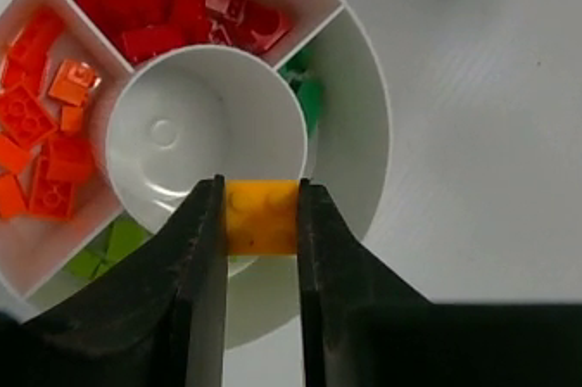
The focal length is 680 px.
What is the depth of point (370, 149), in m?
0.265
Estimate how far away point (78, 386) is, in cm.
4.7
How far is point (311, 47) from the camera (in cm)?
28.6
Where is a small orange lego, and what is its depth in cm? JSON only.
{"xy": [259, 204], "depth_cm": 14.8}
